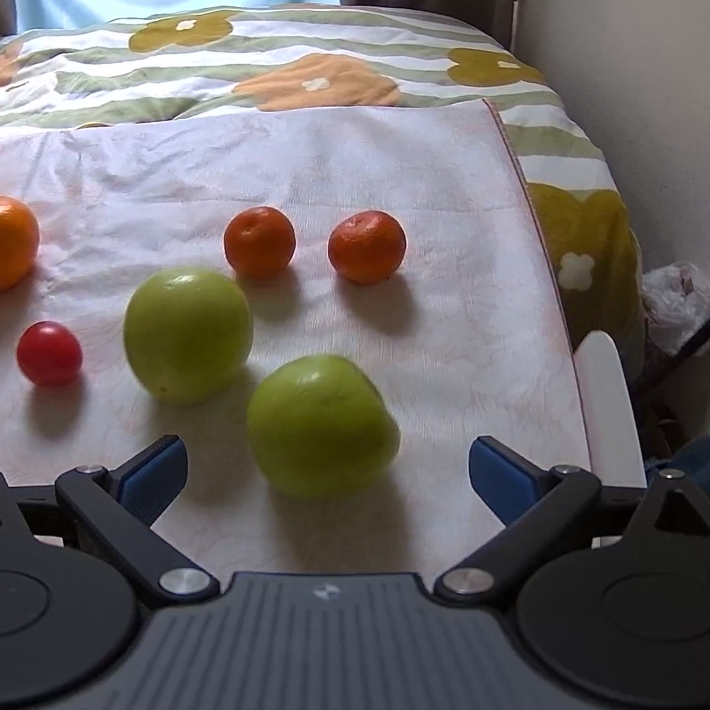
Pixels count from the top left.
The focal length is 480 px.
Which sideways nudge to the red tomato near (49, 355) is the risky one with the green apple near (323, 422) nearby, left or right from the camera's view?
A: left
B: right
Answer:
B
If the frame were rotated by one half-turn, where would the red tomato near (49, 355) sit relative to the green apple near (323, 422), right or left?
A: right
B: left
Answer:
A
